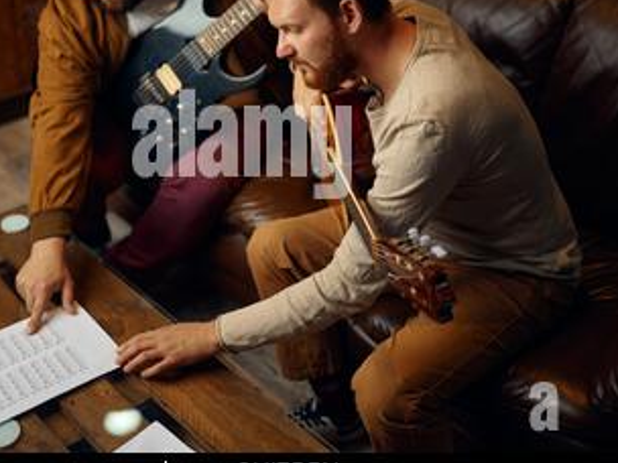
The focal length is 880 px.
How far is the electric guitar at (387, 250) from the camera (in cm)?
138.1
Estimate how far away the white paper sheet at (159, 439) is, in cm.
132.0
